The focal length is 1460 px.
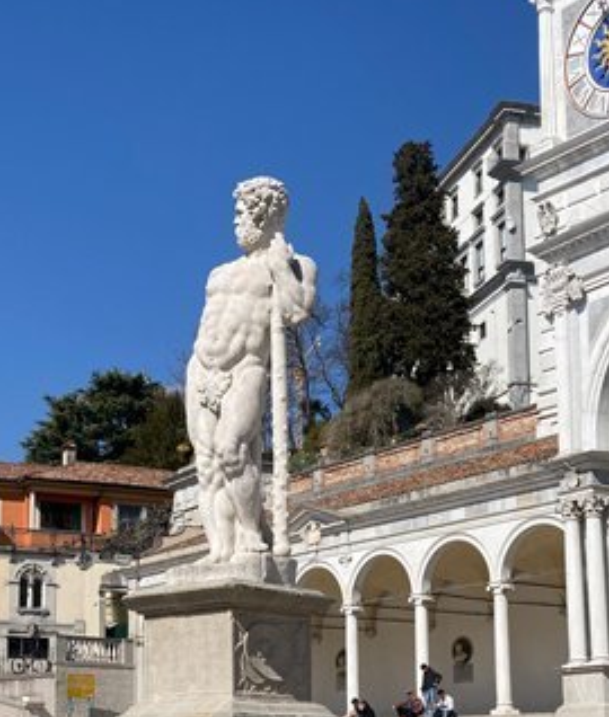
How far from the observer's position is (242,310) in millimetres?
9655

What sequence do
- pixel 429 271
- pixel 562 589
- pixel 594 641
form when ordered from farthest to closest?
1. pixel 429 271
2. pixel 562 589
3. pixel 594 641

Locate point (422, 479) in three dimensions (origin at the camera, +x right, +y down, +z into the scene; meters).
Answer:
(3.19, 3.26, 39.22)

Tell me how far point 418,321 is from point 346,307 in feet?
32.6

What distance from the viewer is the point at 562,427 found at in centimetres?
3344

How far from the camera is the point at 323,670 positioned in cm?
4491

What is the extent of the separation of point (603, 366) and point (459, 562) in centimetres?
934

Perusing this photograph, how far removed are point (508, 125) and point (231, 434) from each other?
183 feet

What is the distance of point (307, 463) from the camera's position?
4968 centimetres

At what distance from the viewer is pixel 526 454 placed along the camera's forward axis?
119 feet

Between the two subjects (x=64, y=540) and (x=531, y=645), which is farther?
(x=64, y=540)

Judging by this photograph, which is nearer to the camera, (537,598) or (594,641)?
(594,641)

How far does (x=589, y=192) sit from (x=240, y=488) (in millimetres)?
29448

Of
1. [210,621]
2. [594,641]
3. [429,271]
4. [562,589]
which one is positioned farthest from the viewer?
[429,271]

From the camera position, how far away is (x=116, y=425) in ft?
249

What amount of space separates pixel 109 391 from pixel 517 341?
1050 inches

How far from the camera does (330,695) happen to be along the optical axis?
4508 centimetres

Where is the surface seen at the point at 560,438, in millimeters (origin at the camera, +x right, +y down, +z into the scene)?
(5892, 1856, 33699)

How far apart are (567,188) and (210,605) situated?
30.7 metres

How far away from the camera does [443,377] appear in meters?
54.7

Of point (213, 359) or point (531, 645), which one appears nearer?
point (213, 359)

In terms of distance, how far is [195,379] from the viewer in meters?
9.77

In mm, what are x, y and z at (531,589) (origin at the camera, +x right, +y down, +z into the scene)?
(5907, 6027, 37827)
